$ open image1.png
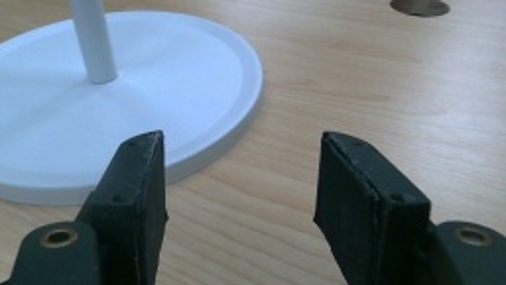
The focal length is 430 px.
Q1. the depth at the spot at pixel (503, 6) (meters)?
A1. Approx. 0.39 metres.

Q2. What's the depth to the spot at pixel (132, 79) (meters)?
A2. Approx. 0.27 metres.

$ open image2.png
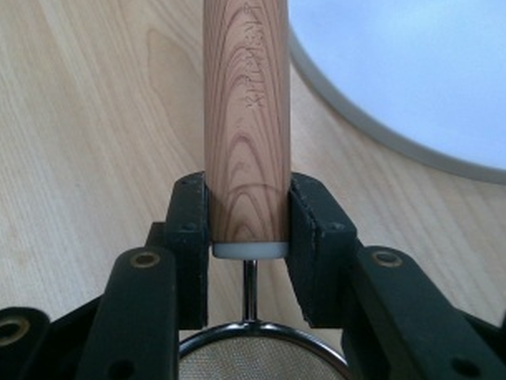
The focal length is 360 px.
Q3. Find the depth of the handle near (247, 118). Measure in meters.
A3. Approx. 0.09 metres.

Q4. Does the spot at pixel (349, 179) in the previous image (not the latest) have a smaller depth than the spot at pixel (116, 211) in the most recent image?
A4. Yes.

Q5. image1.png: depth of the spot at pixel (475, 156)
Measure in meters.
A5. Approx. 0.24 metres.

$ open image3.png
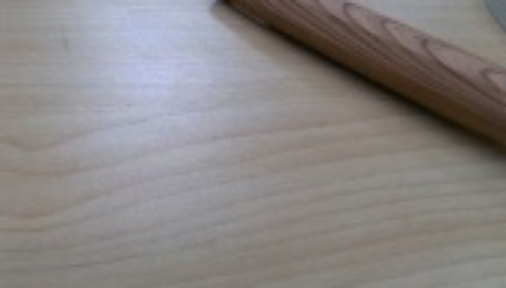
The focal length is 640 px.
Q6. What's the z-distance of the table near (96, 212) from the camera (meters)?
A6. Approx. 0.16 metres.

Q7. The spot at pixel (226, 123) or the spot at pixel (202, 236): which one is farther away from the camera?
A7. The spot at pixel (226, 123).

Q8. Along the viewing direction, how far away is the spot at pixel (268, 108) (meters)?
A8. Approx. 0.20 metres.

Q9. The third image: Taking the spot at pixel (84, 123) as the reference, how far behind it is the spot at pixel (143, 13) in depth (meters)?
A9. Approx. 0.05 metres.

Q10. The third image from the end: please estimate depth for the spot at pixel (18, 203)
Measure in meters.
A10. Approx. 0.20 metres.

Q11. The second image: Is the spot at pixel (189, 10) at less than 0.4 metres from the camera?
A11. Yes.

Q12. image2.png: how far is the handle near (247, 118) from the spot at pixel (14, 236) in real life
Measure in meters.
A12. Approx. 0.13 metres.

